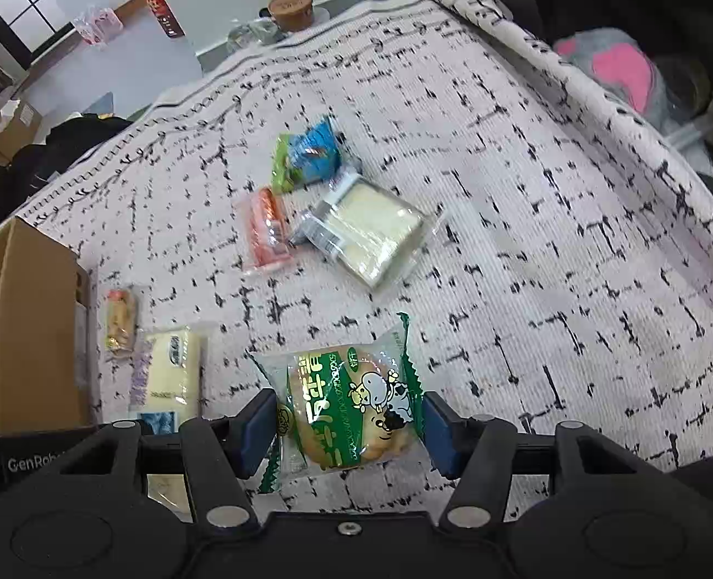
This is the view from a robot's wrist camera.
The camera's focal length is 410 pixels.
When the surface at (319, 404) and the lidded jar at pixel (291, 9) are compared by distance to the camera, the closer is the surface at (319, 404).
Relative to the camera, the green cow-print bun packet at pixel (355, 411) sits at a depth of 133 millimetres.
The surface at (642, 309) sits 190 millimetres from the camera.
The distance from the camera to the surface at (485, 38) comes out to 306 millimetres.
Of the surface at (629, 11) and the surface at (483, 16), the more distant from the viewpoint is the surface at (483, 16).
